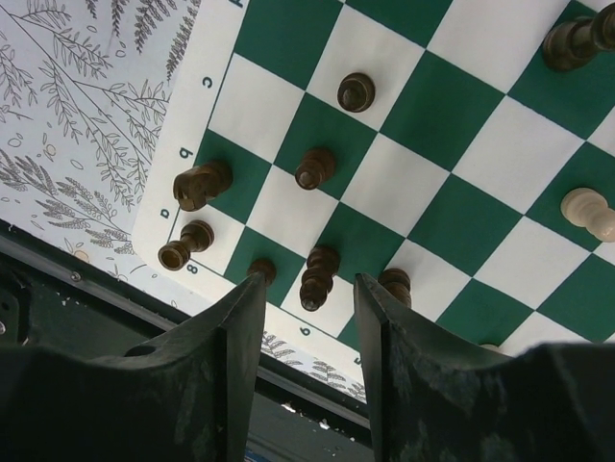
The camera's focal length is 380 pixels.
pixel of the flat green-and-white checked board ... x=404, y=183
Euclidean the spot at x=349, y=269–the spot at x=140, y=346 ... 13.0 centimetres
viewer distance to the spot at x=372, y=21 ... 15.0 centimetres
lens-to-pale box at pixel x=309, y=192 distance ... No pale box in this image
